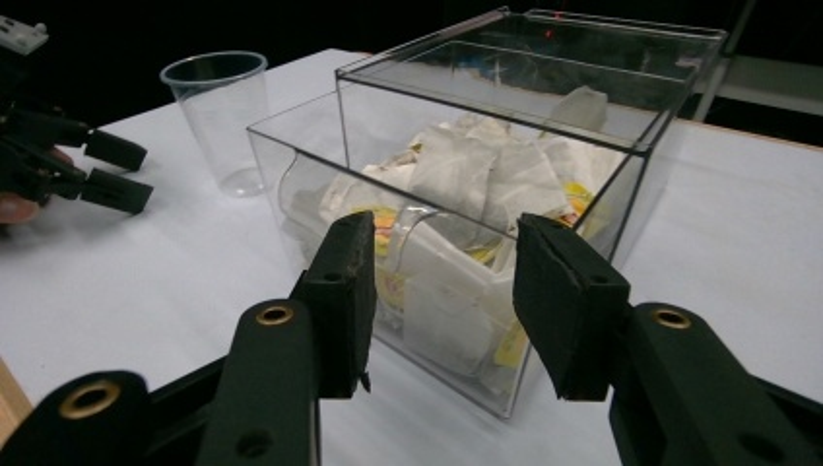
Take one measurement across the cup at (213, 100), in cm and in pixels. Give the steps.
Real span ≈ 9.2 cm
Edges: (213, 53), (213, 177)
Span in pixels = 177 - 53 = 124 px
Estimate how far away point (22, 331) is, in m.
0.23
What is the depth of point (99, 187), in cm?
29.0
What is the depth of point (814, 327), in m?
0.22
